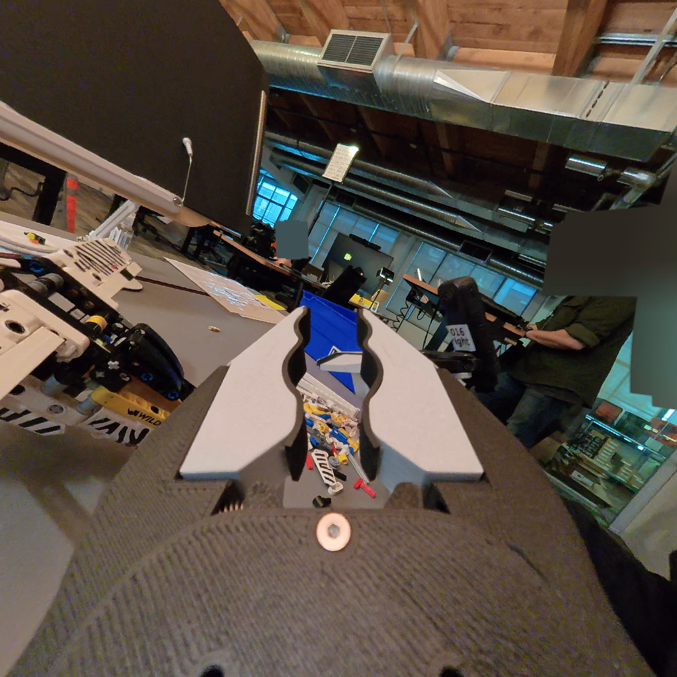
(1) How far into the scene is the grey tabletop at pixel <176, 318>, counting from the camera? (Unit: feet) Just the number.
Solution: 1.3
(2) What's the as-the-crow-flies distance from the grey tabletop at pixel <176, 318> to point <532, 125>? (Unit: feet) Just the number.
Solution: 9.8
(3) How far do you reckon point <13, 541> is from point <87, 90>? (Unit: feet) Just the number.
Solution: 1.3
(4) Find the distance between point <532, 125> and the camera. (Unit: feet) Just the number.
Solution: 7.3
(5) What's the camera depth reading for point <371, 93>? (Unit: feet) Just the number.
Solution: 9.2
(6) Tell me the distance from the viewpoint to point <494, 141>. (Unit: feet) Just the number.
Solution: 11.3
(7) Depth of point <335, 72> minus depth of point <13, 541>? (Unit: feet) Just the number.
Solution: 8.7
